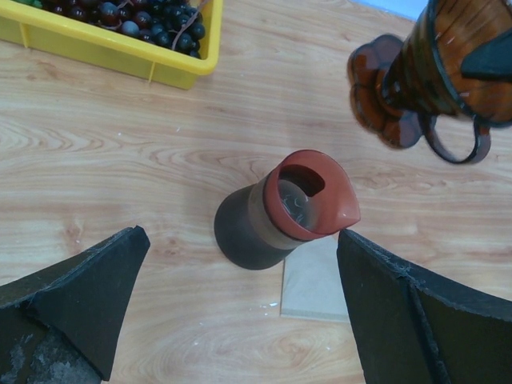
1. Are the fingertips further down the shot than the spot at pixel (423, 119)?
Yes.
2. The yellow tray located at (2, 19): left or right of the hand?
Left.
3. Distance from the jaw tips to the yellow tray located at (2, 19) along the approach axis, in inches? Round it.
10 in.
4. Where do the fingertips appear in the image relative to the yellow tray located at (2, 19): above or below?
Below.
